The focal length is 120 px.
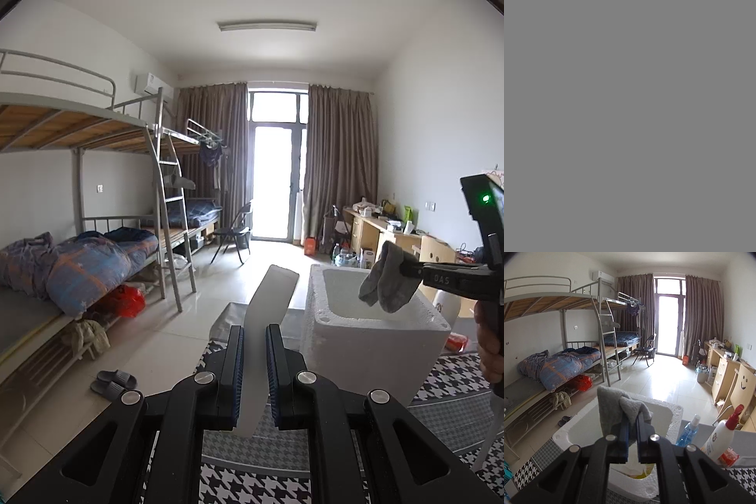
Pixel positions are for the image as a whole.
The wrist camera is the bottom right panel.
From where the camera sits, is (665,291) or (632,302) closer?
(632,302)

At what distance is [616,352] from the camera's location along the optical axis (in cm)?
205.7

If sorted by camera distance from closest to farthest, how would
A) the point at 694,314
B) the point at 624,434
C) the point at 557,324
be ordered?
the point at 624,434, the point at 557,324, the point at 694,314

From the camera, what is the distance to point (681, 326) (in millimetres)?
3128

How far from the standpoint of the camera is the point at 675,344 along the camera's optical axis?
344.2 centimetres

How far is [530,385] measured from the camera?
112.4cm

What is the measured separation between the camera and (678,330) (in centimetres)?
321.9

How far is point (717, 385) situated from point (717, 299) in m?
2.73

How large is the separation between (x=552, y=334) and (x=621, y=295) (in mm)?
1746

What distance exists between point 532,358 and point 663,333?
11.441 ft

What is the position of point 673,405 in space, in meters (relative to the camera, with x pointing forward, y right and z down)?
(0.217, 0.086, 0.053)

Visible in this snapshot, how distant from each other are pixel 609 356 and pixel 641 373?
0.78 meters

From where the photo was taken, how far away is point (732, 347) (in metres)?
1.90

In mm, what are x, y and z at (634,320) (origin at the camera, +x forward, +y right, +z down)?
(3432, 129, -1809)

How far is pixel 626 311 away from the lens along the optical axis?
11.264ft

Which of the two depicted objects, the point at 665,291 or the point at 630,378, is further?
the point at 665,291

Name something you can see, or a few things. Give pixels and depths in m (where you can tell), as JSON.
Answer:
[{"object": "red nozzle", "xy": [732, 422]}, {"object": "houndstooth cloth", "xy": [748, 474]}, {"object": "grey sock", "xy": [620, 407], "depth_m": 0.121}, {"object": "blue spray bottle", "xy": [689, 432], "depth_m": 0.244}, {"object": "open white foam box", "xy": [674, 412], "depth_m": 0.200}, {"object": "red packet", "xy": [729, 457]}]

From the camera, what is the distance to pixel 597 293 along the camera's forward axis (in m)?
2.59
